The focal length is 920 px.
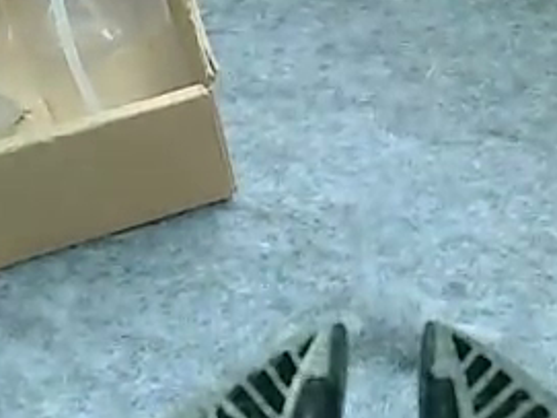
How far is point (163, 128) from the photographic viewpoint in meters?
0.25

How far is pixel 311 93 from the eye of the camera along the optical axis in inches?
12.08

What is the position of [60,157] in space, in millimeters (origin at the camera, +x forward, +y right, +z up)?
(248, -55, 13)

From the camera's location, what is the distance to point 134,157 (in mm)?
254

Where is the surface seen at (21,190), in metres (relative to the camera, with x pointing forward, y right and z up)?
(0.252, -0.065, 0.005)

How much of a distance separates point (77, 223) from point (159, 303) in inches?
1.32

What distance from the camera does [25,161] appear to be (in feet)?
0.81

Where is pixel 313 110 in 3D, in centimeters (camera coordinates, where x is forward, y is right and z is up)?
(30.0, 1.1, 3.2)

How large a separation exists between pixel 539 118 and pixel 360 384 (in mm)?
109

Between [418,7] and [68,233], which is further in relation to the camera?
[418,7]

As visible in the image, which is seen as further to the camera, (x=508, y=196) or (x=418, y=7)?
(x=418, y=7)

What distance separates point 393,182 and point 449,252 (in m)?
0.03

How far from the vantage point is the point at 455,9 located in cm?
33.0

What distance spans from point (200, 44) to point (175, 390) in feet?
0.30

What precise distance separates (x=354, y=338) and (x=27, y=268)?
0.314ft

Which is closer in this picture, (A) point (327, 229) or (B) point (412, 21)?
(A) point (327, 229)

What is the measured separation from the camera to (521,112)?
28.5 cm

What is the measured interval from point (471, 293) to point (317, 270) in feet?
0.14

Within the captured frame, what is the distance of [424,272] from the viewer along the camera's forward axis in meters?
0.24

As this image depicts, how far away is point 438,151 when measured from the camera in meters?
0.28

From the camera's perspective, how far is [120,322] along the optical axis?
251 mm
